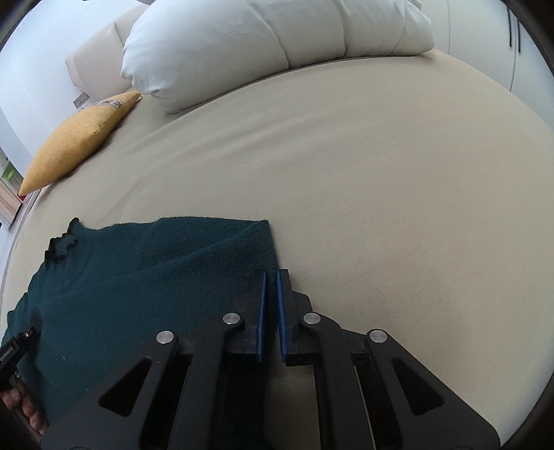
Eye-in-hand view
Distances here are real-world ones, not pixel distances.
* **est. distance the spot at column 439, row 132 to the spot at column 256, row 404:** 0.255 m.
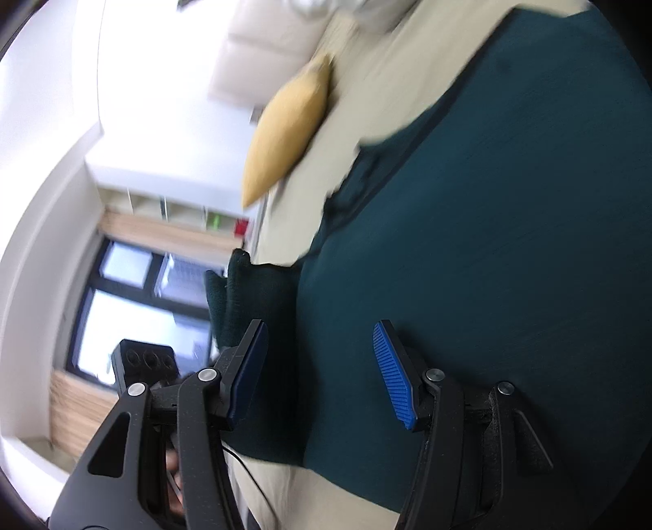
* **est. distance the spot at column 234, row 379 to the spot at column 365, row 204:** 0.165 m.
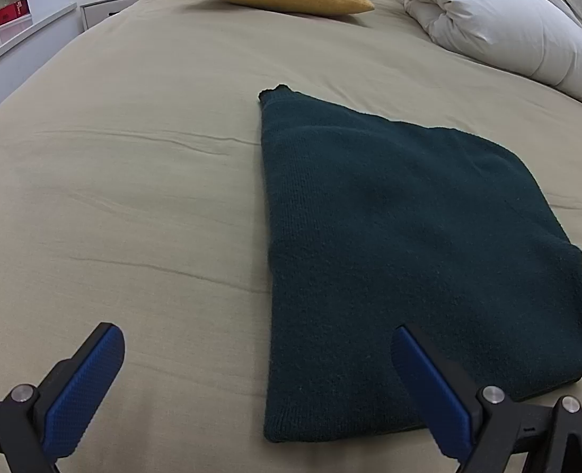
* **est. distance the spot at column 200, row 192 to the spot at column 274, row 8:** 0.577 m.
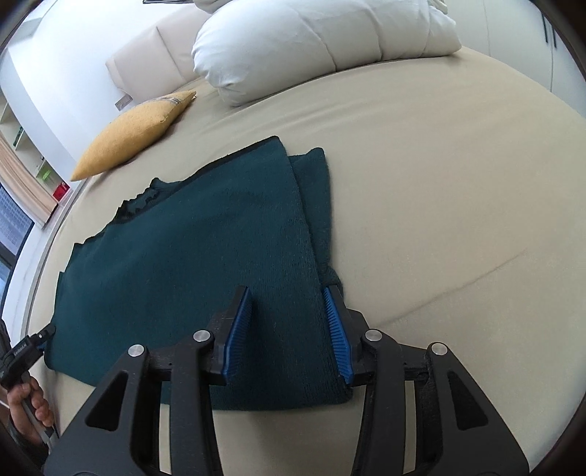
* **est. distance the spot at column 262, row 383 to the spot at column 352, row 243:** 0.095 m.
